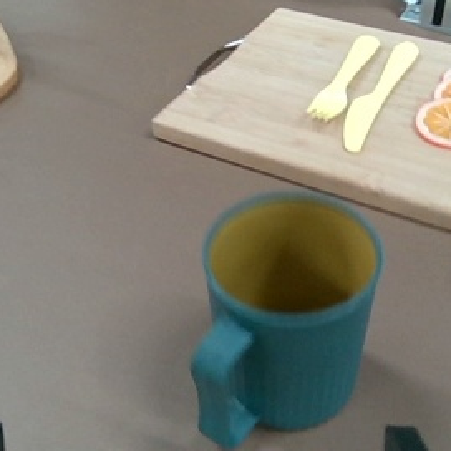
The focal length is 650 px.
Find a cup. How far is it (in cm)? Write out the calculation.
Location: (292, 261)
Opposite edges: (275, 426), (299, 192)
Span in the image = √((299 - 275)² + (426 - 192)²) = 235 px
Physical span ≈ 11.9 cm
Distance from the camera = focal length · physical span / span in the image = 650 · 11.9 / 235 = 32.9 cm
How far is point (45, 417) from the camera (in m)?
0.343
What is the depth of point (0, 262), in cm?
42.9
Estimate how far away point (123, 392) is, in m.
0.353
